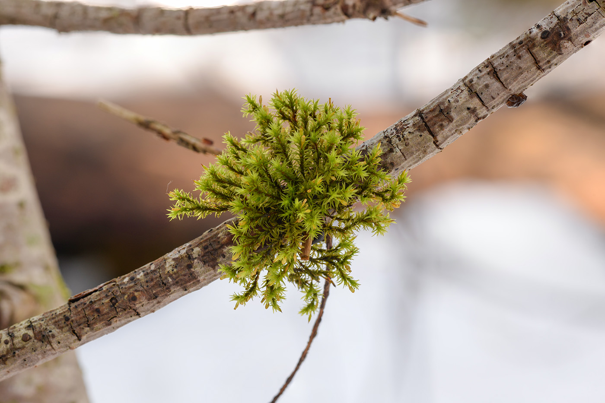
Query: I want to know how far the green moss clump at (293, 197) is from the camera. [centimeters] Round it.
Result: 7
Query: If I drew a straight line from the spot at (485, 84) to the branch in background at (161, 129), how long would it be (centimeters)? Round it.
Result: 6
Query: What is the direct line distance between the bare twig at (314, 326) and the green moss clump at (293, 197) (centimeters)? Round it.
Result: 2
Query: Find the depth of the branch in background at (161, 129). [centimeters] Round it.
Result: 10
Query: Can you tell me which is farther away, the bare twig at (314, 326) or the spot at (167, 14)?
Result: spot at (167, 14)
Query: If you measured straight from the spot at (157, 276) to the spot at (601, 7) with a ruler, what would you get (centimeters)? Round it.
Result: 7
Query: Are the camera and the spot at (157, 276) separated by more than 4.7 centimeters? Reply YES or NO.
Result: YES
